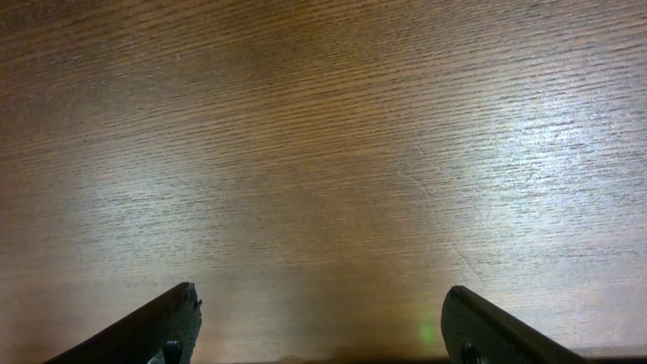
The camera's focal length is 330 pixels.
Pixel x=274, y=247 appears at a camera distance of 0.208m.
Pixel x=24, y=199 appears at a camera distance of 0.205m.
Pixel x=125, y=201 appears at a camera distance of 0.198m.
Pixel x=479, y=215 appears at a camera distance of 0.180m.
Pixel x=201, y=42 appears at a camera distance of 0.141m.
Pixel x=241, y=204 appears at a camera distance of 0.191m.
